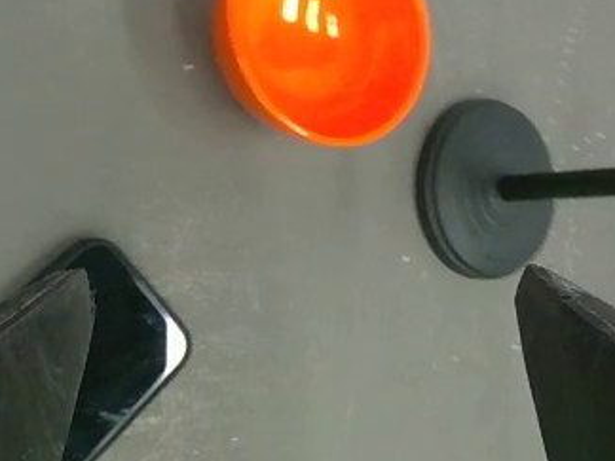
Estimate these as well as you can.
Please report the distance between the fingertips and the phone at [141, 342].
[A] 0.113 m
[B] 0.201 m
B
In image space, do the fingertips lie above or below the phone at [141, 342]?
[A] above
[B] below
A
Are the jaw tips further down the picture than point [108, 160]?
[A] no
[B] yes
B
